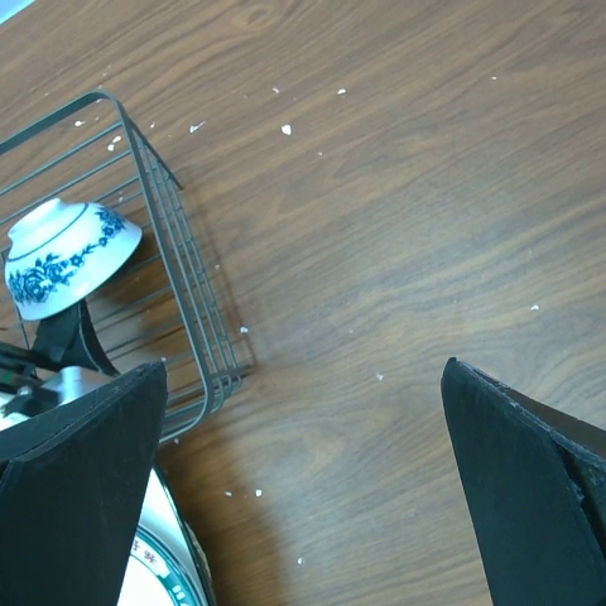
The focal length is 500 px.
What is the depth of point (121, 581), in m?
0.116
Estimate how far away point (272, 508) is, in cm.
41.4
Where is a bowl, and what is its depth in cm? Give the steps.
Pixel: (67, 249)
Opposite edges: (9, 289), (116, 212)
Size in the image = √((116 − 9)² + (289 − 212)²) = 132 px
Real size ≈ 9.7 cm
Distance from the camera = focal length × real size ÷ size in the image = 500 × 9.7 ÷ 132 = 36.7 cm
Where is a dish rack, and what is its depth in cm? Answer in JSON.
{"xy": [154, 312], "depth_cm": 45.5}
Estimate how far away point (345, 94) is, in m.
0.425
